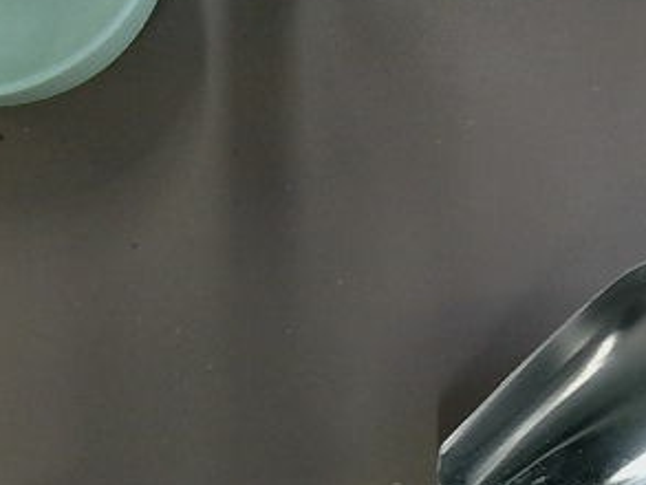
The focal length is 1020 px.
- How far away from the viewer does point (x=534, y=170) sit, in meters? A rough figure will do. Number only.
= 0.38
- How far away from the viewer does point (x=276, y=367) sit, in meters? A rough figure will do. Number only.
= 0.38
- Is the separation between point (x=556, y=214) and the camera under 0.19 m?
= No
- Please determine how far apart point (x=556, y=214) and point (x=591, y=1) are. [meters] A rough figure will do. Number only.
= 0.08
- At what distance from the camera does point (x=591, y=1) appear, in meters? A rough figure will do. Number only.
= 0.39
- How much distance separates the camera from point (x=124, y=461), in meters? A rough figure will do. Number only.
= 0.38
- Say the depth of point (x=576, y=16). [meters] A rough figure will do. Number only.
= 0.39
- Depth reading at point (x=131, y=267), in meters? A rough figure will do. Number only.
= 0.39
